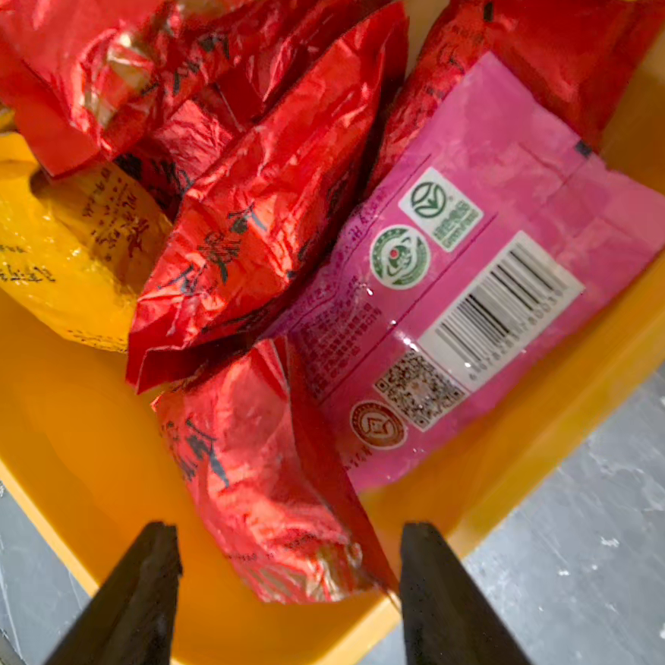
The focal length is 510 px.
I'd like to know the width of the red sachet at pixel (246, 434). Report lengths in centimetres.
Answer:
3.4
